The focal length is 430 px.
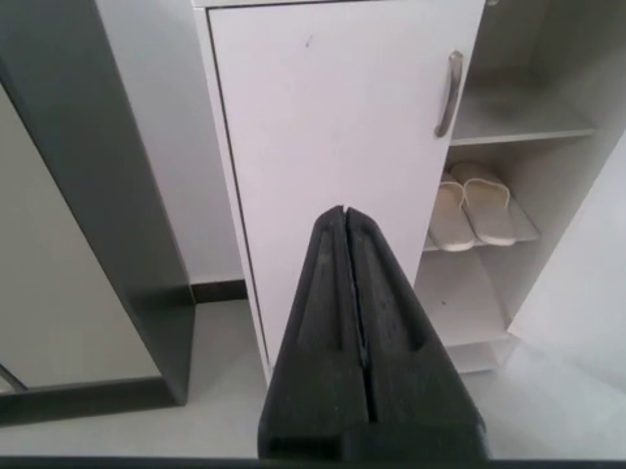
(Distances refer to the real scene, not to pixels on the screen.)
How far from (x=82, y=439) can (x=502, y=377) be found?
89.3cm

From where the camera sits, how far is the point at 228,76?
15.96 inches

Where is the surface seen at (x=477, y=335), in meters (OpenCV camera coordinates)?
(0.324, 0.199, 0.833)

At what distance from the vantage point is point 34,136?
43.0cm

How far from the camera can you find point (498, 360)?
91.2 centimetres

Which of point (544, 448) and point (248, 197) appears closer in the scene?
point (248, 197)

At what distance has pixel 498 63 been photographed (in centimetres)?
73.1

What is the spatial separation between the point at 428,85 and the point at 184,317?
739 millimetres

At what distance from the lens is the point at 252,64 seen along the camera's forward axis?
400 mm

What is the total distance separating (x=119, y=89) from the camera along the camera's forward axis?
66.6cm

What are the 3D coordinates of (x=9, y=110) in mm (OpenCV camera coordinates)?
(-295, -121, 409)

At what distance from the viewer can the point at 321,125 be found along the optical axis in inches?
17.84

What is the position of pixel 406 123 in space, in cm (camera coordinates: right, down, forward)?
(10.1, -12.1, 46.3)

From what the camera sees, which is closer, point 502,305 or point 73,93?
point 73,93

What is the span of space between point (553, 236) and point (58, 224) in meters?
0.715

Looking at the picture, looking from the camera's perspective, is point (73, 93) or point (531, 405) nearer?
point (73, 93)

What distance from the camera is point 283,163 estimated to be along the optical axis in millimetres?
482

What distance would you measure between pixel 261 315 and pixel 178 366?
0.284m

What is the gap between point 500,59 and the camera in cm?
72.6

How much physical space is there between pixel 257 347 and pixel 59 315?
456 mm

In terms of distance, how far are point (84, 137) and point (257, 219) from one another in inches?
9.47
